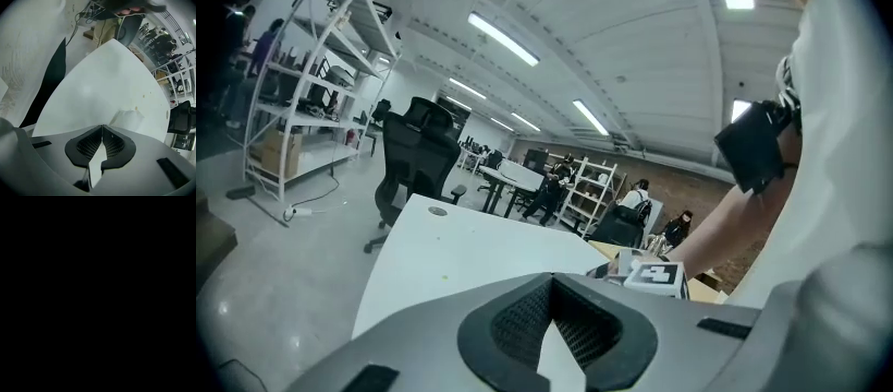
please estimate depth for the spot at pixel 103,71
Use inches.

4.7 inches

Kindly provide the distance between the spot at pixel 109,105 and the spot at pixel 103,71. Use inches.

2.9 inches

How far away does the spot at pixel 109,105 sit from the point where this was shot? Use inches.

4.3 inches

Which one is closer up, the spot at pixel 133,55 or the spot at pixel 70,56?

the spot at pixel 133,55

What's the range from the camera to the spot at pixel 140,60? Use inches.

50.1 inches

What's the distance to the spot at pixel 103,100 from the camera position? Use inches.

4.3 inches

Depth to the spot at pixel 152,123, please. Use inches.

5.6 inches

